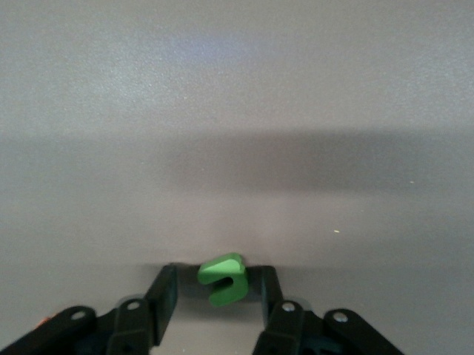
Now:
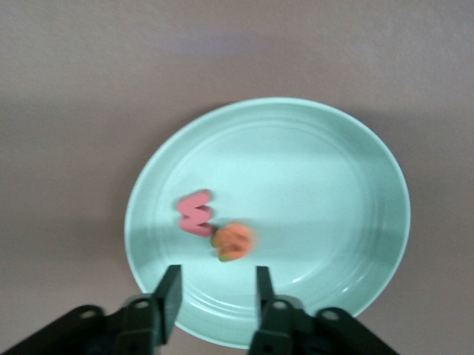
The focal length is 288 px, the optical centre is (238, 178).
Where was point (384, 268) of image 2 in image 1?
out of view
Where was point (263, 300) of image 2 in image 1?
on the gripper
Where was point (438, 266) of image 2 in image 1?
out of view
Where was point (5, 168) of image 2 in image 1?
[425, 322]
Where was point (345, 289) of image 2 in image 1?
out of view
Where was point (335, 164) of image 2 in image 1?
out of view
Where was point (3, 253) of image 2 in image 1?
out of view
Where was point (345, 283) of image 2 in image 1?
out of view
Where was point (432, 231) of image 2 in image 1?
out of view
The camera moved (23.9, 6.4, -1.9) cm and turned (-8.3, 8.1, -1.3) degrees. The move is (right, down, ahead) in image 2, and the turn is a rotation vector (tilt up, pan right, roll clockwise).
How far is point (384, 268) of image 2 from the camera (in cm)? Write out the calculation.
Match in image 1: out of view, so can't triangulate
Depth: about 21.7 cm
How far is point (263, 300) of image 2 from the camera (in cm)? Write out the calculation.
Match in image 1: it moves with the camera, so can't triangulate
Depth: about 12.2 cm
